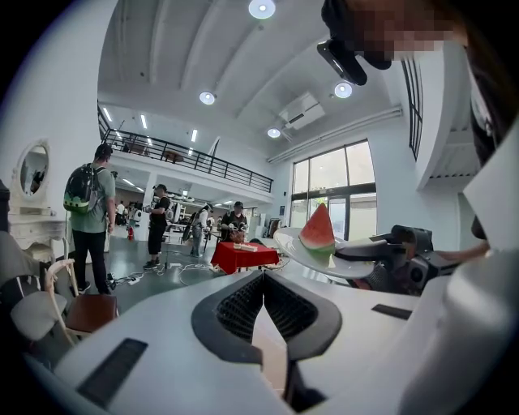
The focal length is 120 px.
> Camera distance of the watermelon (centimetres)? No need to be exact. Leave out the unit.
17
> 2 cm: is the watermelon wider than that? (yes/no)
yes
